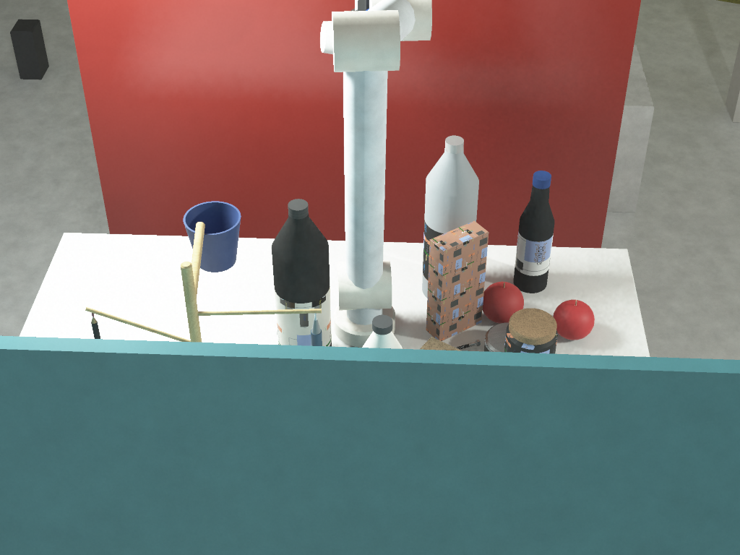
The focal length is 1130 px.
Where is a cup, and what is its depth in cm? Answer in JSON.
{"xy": [217, 243], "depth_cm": 167.0}
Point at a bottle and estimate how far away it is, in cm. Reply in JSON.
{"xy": [535, 238], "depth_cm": 193.1}
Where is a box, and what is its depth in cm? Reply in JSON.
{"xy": [456, 280], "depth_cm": 184.4}
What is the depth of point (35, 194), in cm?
372.5
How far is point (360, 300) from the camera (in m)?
1.843
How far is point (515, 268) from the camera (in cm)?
200.4
